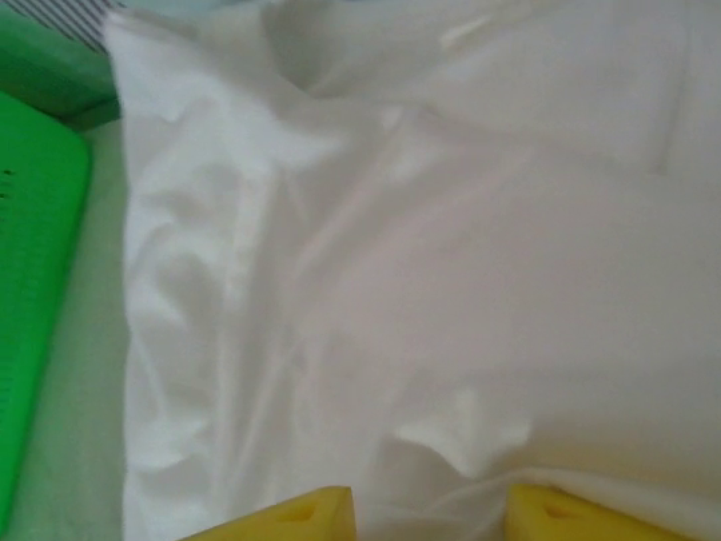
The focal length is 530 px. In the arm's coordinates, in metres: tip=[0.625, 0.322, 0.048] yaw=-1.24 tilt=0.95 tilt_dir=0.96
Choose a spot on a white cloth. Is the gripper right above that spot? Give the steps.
White cloth: at (430, 275)
Spot straight below the gripper: (454, 508)
Offset right in the picture: about -0.009 m
Offset up in the picture: about 0.050 m
Picture right, in the arm's axes = (cos(yaw), sin(yaw)) = (cos(-1.24), sin(-1.24)) = (0.325, -0.946)
Picture up, in the arm's axes = (-sin(yaw), cos(yaw)) = (0.946, 0.325)
Move = offset right * picture right + offset up * picture up = -0.009 * (0.325, -0.946) + 0.050 * (0.946, 0.325) = (0.044, 0.025) m
Goal = tip + move = (0.625, 0.322) + (0.044, 0.025) = (0.669, 0.347) m
Length of the move = sqrt(0.044^2 + 0.025^2) = 0.051 m
Lined up (within 0.02 m)? 0.051 >= 0.02, so no
